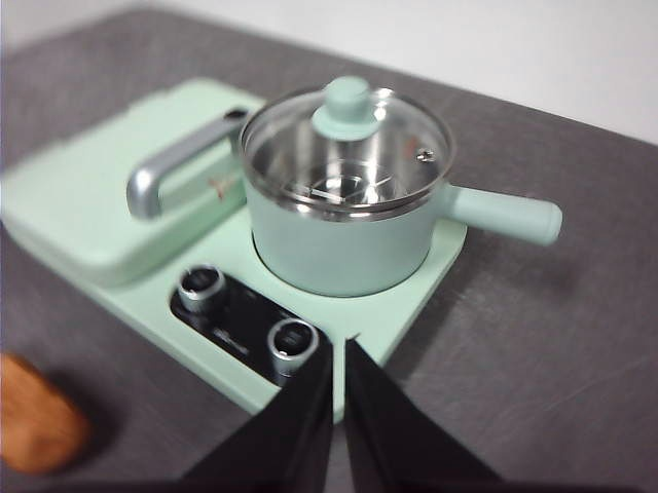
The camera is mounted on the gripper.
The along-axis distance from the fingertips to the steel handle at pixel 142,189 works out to 0.230 metres.
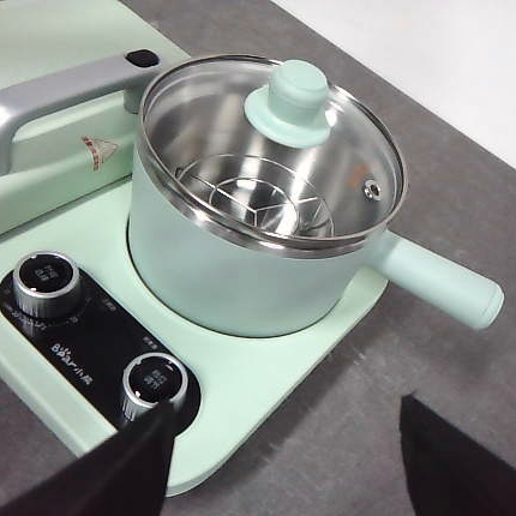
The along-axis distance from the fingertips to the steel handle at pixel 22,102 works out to 0.206 metres.
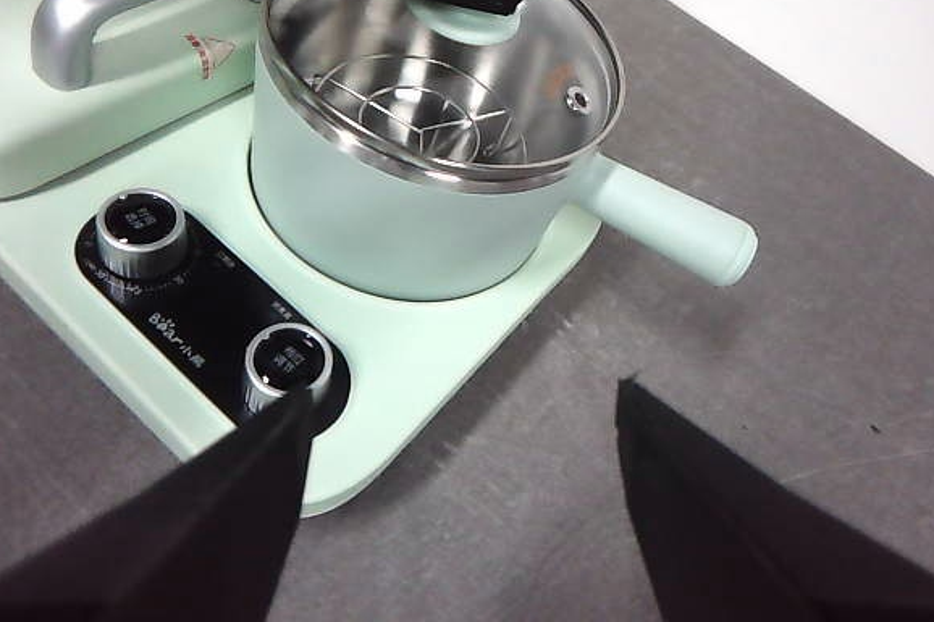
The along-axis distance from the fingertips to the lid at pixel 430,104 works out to 0.265 metres.
